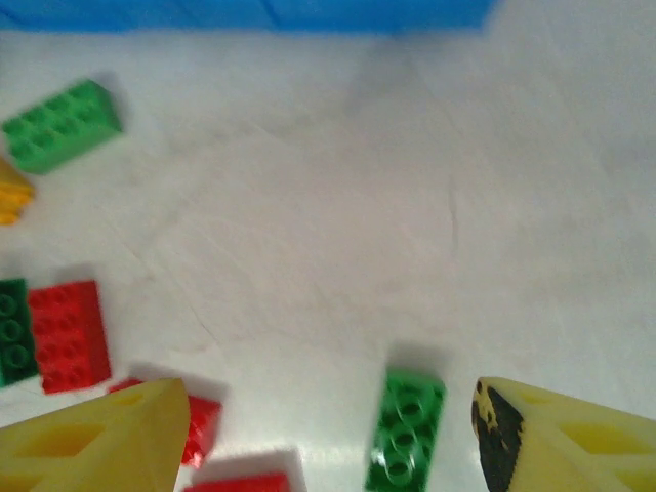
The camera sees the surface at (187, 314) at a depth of 0.245 metres.
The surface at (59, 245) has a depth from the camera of 0.256 metres.
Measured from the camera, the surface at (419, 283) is 0.229 metres away.
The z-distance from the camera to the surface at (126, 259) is 0.251 metres.
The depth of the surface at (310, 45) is 0.240 metres.
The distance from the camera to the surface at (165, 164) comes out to 0.249 metres.
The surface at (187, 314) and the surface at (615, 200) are 0.253 metres apart.
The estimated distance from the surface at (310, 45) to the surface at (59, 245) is 0.201 metres.
